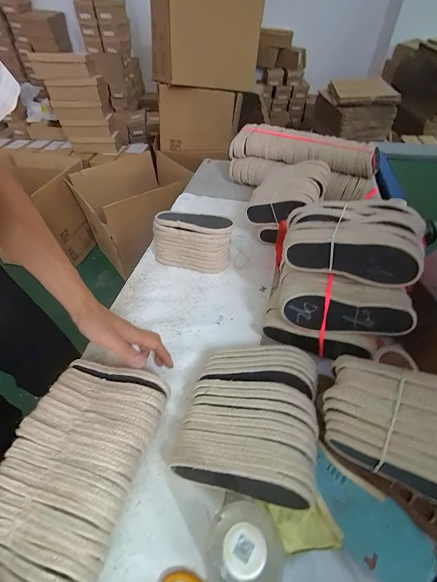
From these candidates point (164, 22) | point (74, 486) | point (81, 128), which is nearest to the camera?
point (74, 486)

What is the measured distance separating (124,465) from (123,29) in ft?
8.260

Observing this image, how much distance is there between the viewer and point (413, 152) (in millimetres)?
960

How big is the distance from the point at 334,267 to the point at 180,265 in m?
0.341

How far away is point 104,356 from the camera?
19.96 inches

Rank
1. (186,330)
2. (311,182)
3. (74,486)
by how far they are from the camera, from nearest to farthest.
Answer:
(74,486)
(186,330)
(311,182)

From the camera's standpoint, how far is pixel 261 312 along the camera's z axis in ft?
1.818

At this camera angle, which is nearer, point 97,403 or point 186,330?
point 97,403

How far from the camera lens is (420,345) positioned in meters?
0.422

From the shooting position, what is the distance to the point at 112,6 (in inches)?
70.49

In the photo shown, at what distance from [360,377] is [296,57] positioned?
231.6 cm

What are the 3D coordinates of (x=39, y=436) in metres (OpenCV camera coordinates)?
(-0.225, 0.183, 0.358)

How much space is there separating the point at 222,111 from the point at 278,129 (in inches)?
28.72

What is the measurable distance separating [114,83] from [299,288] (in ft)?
7.226

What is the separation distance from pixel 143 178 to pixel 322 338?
4.706 ft

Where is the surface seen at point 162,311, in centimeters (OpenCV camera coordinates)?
(-11.2, 4.2, 56.9)

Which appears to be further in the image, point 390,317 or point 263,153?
point 263,153

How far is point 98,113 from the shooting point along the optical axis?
1464 mm

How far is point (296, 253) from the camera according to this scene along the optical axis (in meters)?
0.418

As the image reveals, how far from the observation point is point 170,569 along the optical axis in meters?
0.316

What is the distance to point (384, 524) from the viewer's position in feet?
1.007

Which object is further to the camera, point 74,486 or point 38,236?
point 38,236

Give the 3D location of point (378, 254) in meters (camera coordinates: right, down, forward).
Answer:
(0.206, -0.047, 0.366)
